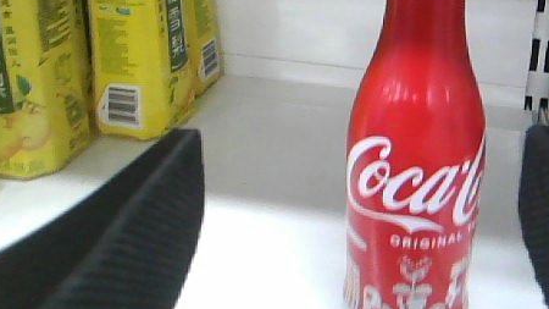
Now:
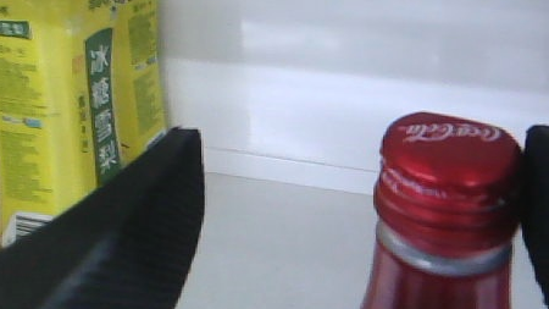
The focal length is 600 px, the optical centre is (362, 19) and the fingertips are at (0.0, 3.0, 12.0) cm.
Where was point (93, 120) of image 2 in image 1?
[167, 12]
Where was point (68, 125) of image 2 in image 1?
[151, 13]
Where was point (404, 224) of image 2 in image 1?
out of view
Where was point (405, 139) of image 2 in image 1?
out of view
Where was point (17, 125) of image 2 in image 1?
[111, 13]
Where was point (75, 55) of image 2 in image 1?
out of view
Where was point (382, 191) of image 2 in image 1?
out of view
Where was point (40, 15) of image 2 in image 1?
out of view
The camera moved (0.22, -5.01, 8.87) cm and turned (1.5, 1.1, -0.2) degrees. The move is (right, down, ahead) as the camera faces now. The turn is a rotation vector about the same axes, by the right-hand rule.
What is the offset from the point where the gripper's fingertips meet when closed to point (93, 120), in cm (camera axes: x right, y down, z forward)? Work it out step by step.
Match in image 1: (167, 12)
Lens distortion: small
Corrected for the turn = (167, 12) rotated by (-1.5, -1.1, 0.2) degrees = (154, 27)
Disparity in y = 27 - 120 = -93 px
Pixels from centre = 27 - 19 = 8 px
Depth = (focal length * move down - pixels from centre * move ahead) / disparity = (600 * (-5.01) - 8 * 8.87) / (-93) = (-3006 - 70.96) / (-93) = -3076.96 / (-93) = 33.1 cm
Right of the camera ≈ -14.7 cm
Down from the camera ≈ 5.5 cm
From the fingertips = (right, down, depth) - fingertips = (-14.7, 5.5, 33.1) - (0.0, 3.0, 12.0) = (-14.7, 2.5, 21.1) cm
Between the fingers? no
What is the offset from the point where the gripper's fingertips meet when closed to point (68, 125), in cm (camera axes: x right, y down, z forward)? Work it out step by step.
Match in image 1: (151, 13)
Lens distortion: small
Corrected for the turn = (151, 13) rotated by (-1.5, -1.1, 0.2) degrees = (138, 28)
Disparity in y = 28 - 125 = -97 px
Pixels from centre = 28 - 19 = 9 px
Depth = (focal length * move down - pixels from centre * move ahead) / disparity = (600 * (-5.01) - 9 * 8.87) / (-97) = (-3006 - 79.83) / (-97) = -3085.83 / (-97) = 31.8 cm
Right of the camera = (x - centre x) * depth / focal length = (68 - 362) * 31.8 / 600 = -15.6 cm
Down from the camera = (y - centre y) * depth / focal length = (125 - 19) * 31.8 / 600 = 5.6 cm
From the fingertips = (right, down, depth) - fingertips = (-15.6, 5.6, 31.8) - (0.0, 3.0, 12.0) = (-15.6, 2.6, 19.8) cm
Between the fingers? no
